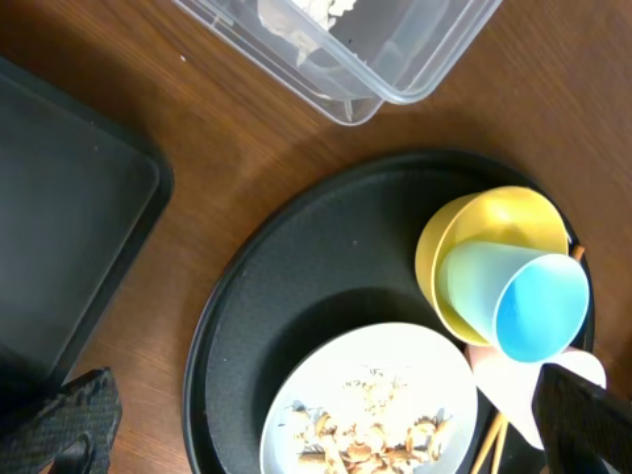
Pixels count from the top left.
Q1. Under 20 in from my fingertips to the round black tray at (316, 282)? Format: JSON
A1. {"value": true}

